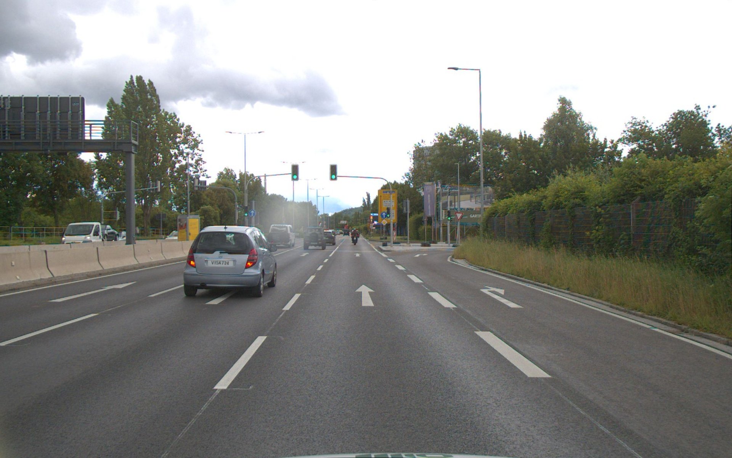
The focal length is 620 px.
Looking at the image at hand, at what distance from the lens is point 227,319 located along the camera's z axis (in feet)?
35.0

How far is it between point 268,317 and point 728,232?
28.1 feet

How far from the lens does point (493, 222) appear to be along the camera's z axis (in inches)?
1428

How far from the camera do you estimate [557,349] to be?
8.24 meters

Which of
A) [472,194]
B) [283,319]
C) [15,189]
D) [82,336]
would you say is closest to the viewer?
[82,336]

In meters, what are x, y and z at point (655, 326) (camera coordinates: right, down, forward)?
(4.74, 1.62, 10.31)

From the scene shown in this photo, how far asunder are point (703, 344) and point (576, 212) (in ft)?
47.0

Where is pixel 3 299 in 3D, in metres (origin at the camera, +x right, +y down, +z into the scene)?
(-7.96, 1.52, 13.31)

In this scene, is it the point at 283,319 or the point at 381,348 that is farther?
the point at 283,319

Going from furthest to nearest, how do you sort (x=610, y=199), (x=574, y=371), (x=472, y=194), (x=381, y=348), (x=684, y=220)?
(x=472, y=194), (x=610, y=199), (x=684, y=220), (x=381, y=348), (x=574, y=371)

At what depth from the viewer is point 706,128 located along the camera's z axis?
254ft

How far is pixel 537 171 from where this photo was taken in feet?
243

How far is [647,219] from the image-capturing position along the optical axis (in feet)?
58.9

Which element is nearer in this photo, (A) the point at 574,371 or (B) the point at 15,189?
(A) the point at 574,371

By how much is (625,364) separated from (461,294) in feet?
26.3

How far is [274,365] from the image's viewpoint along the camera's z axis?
7.00m

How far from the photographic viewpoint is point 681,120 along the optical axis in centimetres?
7760

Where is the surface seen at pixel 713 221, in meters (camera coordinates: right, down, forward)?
(6.28, -0.06, 11.32)

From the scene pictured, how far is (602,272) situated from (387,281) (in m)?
6.40

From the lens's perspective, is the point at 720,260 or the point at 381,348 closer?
the point at 381,348

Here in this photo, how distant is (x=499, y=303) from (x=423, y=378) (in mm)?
7284

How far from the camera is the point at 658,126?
254 feet

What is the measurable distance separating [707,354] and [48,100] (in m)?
34.4
